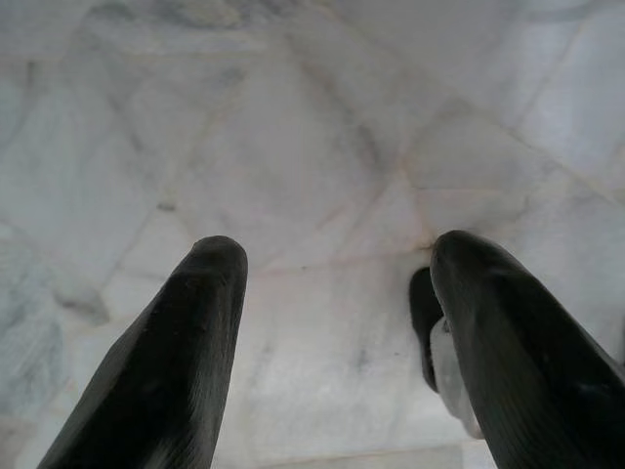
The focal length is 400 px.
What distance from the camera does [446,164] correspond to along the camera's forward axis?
634 mm

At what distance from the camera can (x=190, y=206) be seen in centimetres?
68.9

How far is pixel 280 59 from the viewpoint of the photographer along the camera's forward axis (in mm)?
669

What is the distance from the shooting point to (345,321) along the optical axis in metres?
0.650

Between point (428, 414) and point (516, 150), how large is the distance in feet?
1.447

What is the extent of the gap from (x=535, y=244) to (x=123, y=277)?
694 millimetres

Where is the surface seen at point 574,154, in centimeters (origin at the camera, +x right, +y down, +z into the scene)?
(40.4, -12.1, 61.2)

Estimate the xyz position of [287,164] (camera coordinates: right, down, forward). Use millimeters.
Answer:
(-44, -114, 665)

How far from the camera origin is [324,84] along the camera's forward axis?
2.164 feet

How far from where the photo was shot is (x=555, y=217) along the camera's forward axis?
61.3 cm

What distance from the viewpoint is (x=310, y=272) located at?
659 mm

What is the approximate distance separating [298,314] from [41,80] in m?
0.716

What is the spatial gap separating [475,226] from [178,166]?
1.667 feet

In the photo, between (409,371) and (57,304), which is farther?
(57,304)

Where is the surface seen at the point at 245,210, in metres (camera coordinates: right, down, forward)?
(-0.116, -0.038, 0.674)

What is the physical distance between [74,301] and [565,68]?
3.061 ft

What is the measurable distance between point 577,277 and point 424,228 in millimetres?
244

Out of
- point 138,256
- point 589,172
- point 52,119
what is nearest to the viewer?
point 589,172

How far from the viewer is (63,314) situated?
0.728 m

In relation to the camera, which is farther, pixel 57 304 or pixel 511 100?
pixel 57 304

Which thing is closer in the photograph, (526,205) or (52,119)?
(526,205)

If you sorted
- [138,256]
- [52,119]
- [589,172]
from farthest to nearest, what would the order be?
[52,119]
[138,256]
[589,172]

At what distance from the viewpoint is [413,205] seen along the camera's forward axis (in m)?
0.638
